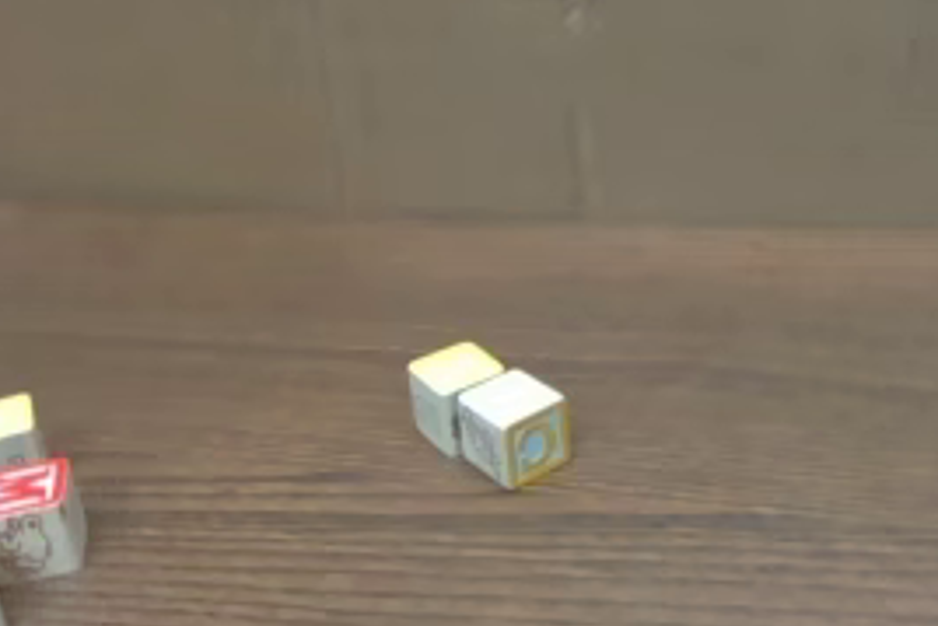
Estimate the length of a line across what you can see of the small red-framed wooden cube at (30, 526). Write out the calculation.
Physical size ≈ 4.1 cm
Edge pixels: (18, 465), (41, 578)
Apparent size = √((41 − 18)² + (578 − 465)²) = 115 px
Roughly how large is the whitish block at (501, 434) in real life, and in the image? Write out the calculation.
Physical size ≈ 4.4 cm
Edge pixels: (463, 451), (565, 406)
Apparent size = √((565 − 463)² + (451 − 406)²) = 111 px
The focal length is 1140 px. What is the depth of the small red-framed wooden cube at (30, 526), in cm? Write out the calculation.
Distance = focal length × physical size / apparent size = 1140 × 4.1 / 115 = 40.6 cm
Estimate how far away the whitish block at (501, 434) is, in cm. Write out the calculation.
Distance = focal length × physical size / apparent size = 1140 × 4.4 / 111 = 45.2 cm
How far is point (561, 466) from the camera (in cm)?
43.8
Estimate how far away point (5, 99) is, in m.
0.744
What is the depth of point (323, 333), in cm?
55.4
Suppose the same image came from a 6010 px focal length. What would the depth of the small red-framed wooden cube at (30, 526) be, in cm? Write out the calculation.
Distance = focal length × physical size / apparent size = 6010 × 4.1 / 115 = 214.3 cm
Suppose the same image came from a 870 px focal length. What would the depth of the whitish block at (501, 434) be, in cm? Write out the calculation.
Distance = focal length × physical size / apparent size = 870 × 4.4 / 111 = 34.5 cm
